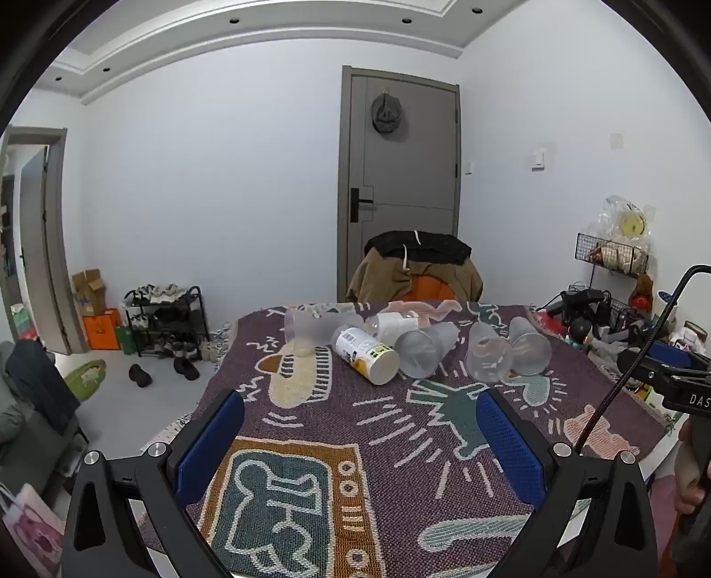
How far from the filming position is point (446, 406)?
378mm

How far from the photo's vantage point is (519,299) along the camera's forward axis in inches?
50.71

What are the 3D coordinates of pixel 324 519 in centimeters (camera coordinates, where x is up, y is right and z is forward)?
(-22.8, -3.2, 20.2)

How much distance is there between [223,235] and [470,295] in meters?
1.61

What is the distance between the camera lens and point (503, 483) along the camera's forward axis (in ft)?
0.75

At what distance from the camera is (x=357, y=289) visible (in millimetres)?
1296

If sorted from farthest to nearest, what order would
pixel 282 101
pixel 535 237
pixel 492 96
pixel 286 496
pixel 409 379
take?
pixel 282 101, pixel 492 96, pixel 535 237, pixel 409 379, pixel 286 496

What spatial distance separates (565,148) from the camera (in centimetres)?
83.7

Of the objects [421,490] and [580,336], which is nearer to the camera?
[421,490]

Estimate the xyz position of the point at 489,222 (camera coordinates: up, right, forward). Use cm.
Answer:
(42.9, 83.0, 154.9)

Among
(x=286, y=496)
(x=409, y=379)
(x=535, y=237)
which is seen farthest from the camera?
(x=535, y=237)

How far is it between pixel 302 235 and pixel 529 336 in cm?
163.9

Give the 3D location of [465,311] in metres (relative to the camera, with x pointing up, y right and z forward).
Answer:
(-0.057, 0.295, 0.699)

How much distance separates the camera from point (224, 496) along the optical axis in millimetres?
211

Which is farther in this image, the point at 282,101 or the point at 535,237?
the point at 282,101

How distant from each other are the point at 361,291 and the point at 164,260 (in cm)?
155.4

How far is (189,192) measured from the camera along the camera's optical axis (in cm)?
161.4

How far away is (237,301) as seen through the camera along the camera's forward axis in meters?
1.91

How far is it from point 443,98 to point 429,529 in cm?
231.5

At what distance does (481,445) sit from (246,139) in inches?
78.89

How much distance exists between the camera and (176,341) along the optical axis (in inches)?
66.63

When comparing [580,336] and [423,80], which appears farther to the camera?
[423,80]

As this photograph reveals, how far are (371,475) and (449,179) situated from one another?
2023mm
